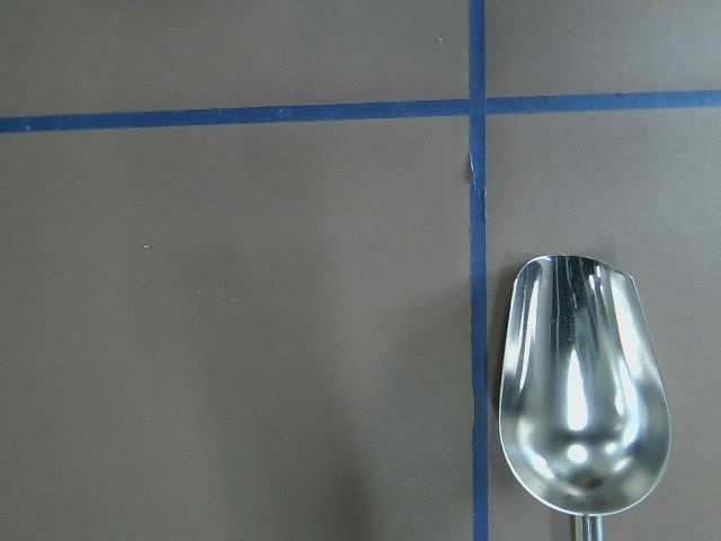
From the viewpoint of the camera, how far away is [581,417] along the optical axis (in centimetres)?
32.7

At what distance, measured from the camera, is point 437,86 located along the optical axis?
329mm

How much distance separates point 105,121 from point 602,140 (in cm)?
31.9

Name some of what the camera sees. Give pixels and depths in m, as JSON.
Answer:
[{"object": "metal scoop", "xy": [584, 384], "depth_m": 0.327}]

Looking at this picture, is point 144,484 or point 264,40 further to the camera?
point 144,484

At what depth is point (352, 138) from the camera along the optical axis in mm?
333

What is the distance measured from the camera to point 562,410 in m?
0.328

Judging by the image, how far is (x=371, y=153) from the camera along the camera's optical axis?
334mm

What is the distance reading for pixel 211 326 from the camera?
347 mm

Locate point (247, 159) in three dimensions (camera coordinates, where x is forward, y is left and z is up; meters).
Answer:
(0.336, 0.073, 0.071)

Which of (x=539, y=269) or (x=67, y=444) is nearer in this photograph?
(x=539, y=269)

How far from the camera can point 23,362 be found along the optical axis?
353mm

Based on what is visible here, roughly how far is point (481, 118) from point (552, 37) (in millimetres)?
66

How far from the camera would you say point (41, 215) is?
34.3 cm

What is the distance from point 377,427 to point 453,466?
5.7cm

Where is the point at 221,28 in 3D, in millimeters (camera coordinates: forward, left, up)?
(329, 88, 152)

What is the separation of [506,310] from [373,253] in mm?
95
